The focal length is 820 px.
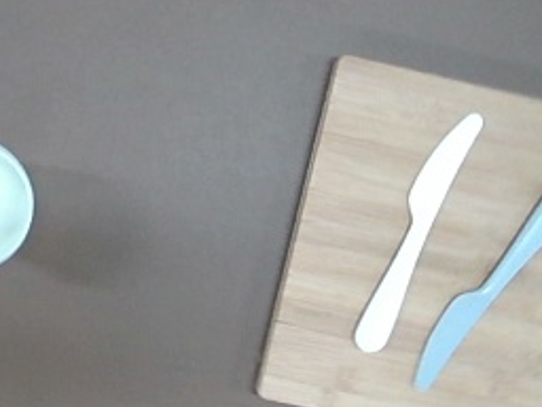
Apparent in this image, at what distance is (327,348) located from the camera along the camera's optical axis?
1.862ft

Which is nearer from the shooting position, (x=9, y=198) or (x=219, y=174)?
(x=9, y=198)

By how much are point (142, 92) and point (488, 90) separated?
0.750 ft

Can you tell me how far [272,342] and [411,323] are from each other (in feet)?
0.317

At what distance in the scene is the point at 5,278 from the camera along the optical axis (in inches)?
21.43

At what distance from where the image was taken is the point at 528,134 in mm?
582

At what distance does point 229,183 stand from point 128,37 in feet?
0.388

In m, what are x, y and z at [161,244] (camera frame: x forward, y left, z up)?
(0.559, 0.076, -0.029)

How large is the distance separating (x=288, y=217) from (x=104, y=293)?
0.137m

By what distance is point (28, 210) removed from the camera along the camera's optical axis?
51.4 centimetres

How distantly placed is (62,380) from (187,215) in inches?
5.70

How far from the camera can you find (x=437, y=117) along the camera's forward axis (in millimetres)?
572

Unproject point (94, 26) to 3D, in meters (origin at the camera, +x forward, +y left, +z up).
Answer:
(0.548, 0.118, 0.117)

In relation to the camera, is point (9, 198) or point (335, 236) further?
point (335, 236)

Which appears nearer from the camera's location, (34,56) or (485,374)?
(34,56)

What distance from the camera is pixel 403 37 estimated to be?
0.578 meters

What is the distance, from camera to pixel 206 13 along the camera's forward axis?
1.831ft

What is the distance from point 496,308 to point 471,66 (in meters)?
0.164

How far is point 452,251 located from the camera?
577 millimetres

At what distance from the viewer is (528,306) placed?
0.587 m

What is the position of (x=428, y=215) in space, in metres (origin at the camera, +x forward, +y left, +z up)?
(0.572, -0.104, -0.009)
